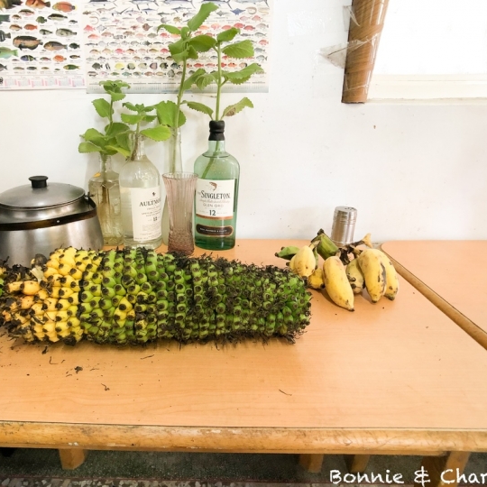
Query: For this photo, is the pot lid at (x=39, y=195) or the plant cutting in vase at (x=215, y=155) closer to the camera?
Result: Pretty sure it's the pot lid.
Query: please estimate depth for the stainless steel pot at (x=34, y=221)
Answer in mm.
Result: Roughly 756 millimeters.
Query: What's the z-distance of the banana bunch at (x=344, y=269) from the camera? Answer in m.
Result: It's about 0.784 meters away.
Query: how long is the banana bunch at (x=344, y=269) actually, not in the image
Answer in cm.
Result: My estimate is 24.8 centimeters.
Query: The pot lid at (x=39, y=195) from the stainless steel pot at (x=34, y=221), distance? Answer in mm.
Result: 61 millimeters
